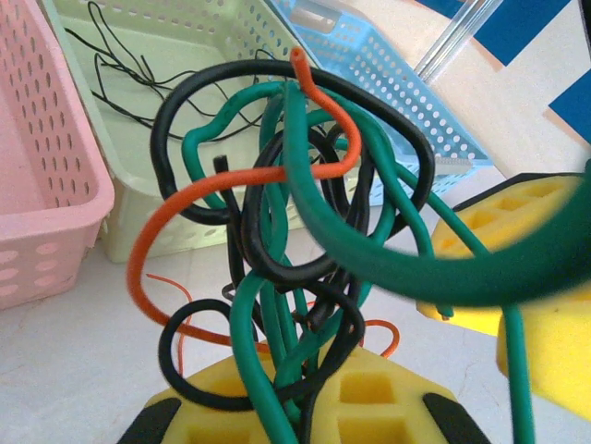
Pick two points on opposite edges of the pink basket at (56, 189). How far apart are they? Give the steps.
True size: about 12.9 cm
Edge pixels: (56, 42), (56, 292)
Size in pixels = 292 - 42 = 250 px
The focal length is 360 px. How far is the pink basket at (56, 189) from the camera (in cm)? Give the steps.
Depth = focal length * true size / size in pixels = 360 * 12.9 / 250 = 18.6 cm
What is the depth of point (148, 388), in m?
0.186
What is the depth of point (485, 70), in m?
0.713
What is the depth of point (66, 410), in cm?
16.5
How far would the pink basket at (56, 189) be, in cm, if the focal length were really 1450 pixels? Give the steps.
Depth = focal length * true size / size in pixels = 1450 * 12.9 / 250 = 74.8 cm
